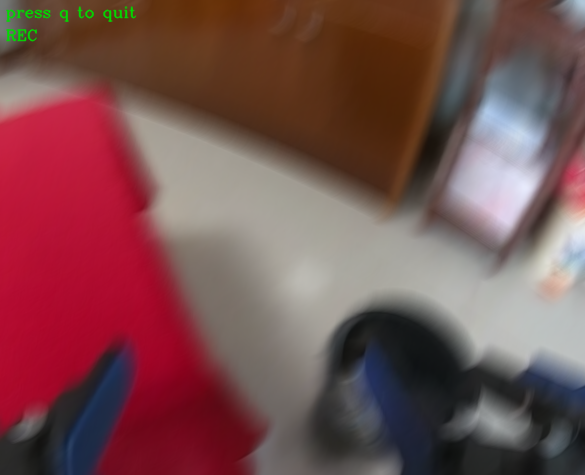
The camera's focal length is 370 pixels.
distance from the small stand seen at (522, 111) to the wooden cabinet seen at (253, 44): 0.934 metres
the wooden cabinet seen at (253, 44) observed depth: 1.028 metres
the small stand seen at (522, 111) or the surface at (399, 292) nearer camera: the surface at (399, 292)
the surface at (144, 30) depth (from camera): 1.206 metres
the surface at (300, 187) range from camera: 1.145 metres
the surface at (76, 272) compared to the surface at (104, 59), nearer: the surface at (76, 272)
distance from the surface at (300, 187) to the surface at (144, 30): 0.907 metres
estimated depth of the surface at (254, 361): 0.690 metres
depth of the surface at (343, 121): 1.031 metres
